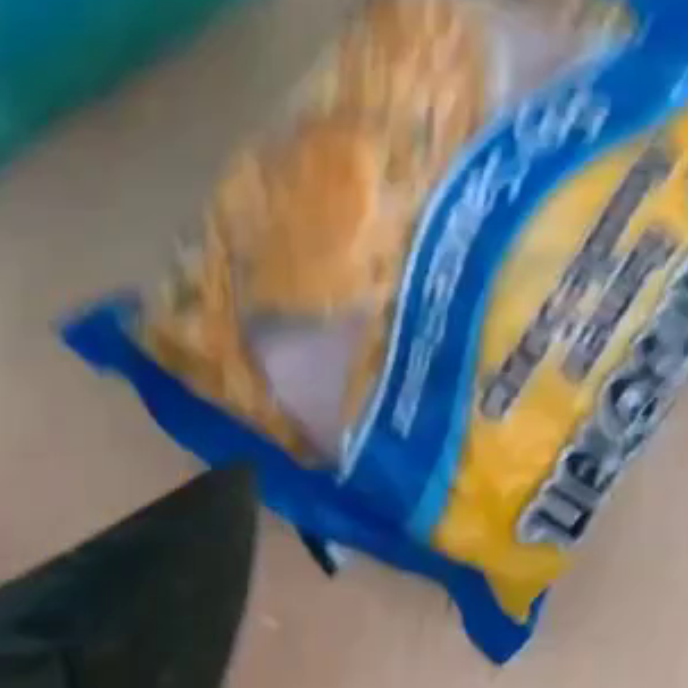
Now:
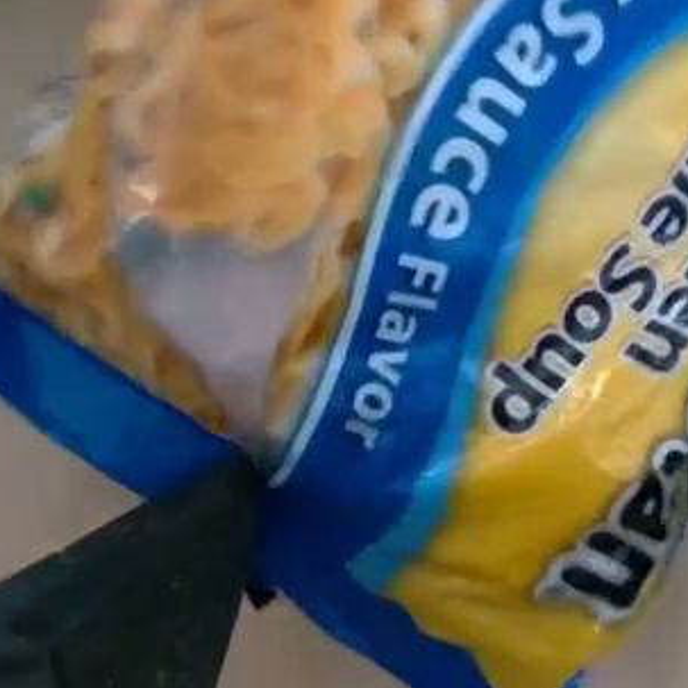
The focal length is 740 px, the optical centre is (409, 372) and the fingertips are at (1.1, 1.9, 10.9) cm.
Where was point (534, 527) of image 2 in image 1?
[512, 485]
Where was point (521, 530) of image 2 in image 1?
[504, 488]
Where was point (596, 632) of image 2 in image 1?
[559, 556]
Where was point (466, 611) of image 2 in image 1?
[476, 545]
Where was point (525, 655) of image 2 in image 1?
[514, 574]
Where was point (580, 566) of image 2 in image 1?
[544, 510]
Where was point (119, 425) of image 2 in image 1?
[237, 455]
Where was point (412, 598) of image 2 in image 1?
[441, 537]
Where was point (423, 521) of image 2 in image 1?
[442, 485]
